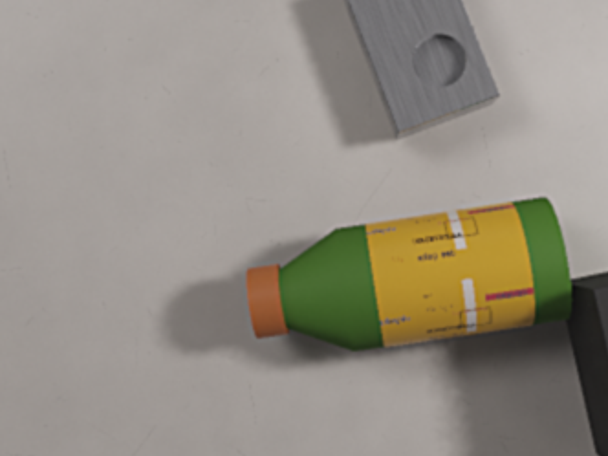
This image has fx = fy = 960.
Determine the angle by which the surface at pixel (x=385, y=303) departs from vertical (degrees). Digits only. 75
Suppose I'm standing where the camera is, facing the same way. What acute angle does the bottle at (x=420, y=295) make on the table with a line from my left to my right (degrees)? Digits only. 9
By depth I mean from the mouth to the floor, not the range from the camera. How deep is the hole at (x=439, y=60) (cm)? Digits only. 0.6
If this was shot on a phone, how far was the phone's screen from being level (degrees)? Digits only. 4
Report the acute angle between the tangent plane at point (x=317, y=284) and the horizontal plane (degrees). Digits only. 30
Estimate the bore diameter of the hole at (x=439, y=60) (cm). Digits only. 2.3
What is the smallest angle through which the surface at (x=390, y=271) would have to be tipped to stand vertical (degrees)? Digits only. 79
